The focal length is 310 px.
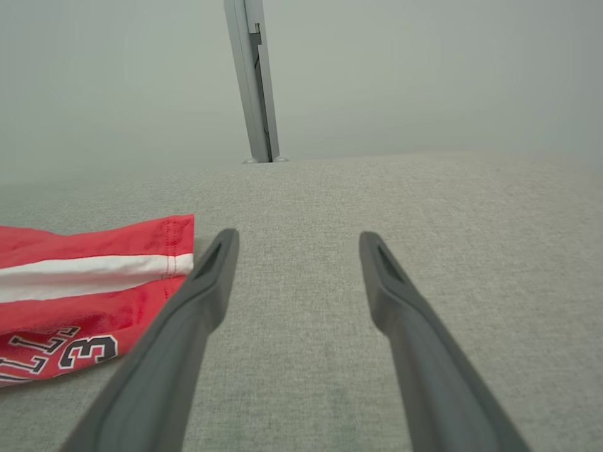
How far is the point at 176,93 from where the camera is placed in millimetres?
613

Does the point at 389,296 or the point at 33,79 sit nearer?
the point at 389,296

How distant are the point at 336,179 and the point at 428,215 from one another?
106mm

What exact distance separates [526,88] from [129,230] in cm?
70.2

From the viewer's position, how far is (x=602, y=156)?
62.6cm

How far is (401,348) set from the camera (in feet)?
0.240

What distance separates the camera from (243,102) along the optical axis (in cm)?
62.2

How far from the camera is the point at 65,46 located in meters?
0.571

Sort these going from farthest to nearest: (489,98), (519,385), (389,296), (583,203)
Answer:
(489,98)
(583,203)
(519,385)
(389,296)

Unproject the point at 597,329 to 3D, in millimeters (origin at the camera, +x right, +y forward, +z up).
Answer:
(167, 166, -59)

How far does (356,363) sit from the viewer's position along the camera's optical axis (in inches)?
6.37

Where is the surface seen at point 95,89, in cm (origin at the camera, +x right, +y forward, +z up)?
(-42.3, 61.5, 28.0)

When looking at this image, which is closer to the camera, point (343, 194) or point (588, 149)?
point (343, 194)

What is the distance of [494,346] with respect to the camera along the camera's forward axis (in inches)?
6.45

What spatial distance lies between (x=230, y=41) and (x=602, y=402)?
2.160 feet

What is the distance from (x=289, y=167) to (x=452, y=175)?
0.583ft

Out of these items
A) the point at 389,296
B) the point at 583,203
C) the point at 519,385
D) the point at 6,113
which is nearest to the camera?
the point at 389,296

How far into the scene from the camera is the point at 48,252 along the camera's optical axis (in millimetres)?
200

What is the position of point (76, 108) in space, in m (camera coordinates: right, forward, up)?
(-0.479, 0.639, 0.250)

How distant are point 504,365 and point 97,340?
8.46 inches

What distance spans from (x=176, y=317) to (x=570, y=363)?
7.61 inches

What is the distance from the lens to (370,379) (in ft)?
0.508

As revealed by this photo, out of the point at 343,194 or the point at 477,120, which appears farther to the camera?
the point at 477,120
